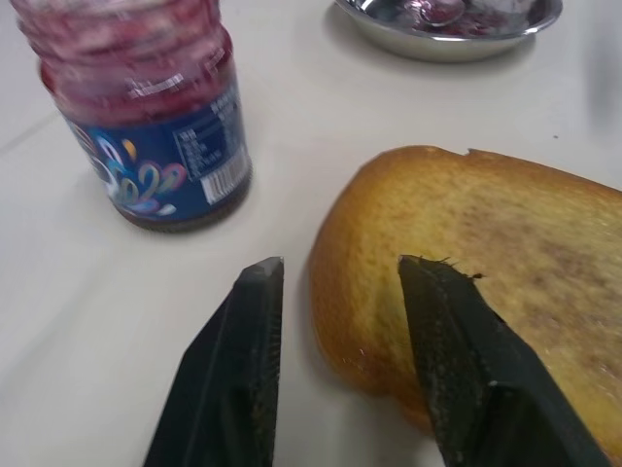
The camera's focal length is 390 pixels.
The distance between the lens and pixel (17, 432) is 10.8 centimetres.
The camera is separated from pixel (86, 273) by 14.0 centimetres.
In camera coordinates, pixel (94, 153) has a depth of 11.9 centimetres.
The camera is separated from pixel (248, 320) by 7.6 centimetres.
The additional distance from the camera to pixel (535, 209), beyond pixel (384, 346), is 3.3 centimetres.
In this image, the depth of pixel (493, 17) is roughly 25.9 centimetres.
